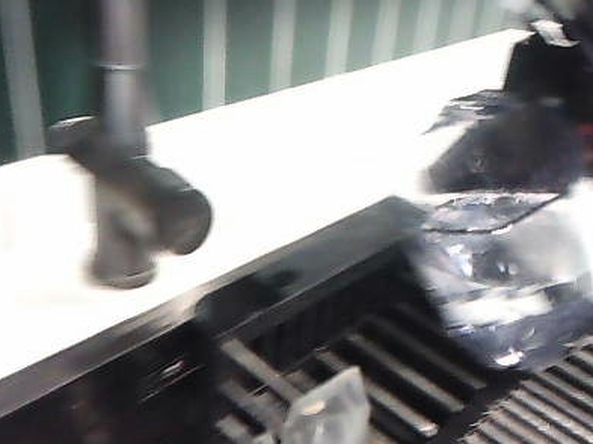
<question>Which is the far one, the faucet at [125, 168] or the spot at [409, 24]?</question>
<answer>Checking the faucet at [125, 168] against the spot at [409, 24], the farther from the camera turns out to be the spot at [409, 24].</answer>
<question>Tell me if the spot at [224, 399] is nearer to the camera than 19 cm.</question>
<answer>No.</answer>
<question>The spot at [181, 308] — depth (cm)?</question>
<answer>In this image, the depth of the spot at [181, 308] is roughly 42.6 cm.</answer>
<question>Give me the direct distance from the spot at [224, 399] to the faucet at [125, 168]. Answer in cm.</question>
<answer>The distance separating the spot at [224, 399] and the faucet at [125, 168] is roughly 17.1 cm.</answer>
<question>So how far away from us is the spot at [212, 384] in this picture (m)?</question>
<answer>The spot at [212, 384] appears at a camera distance of 0.426 m.</answer>
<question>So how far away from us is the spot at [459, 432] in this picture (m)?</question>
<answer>The estimated depth of the spot at [459, 432] from the camera is 0.450 m.</answer>
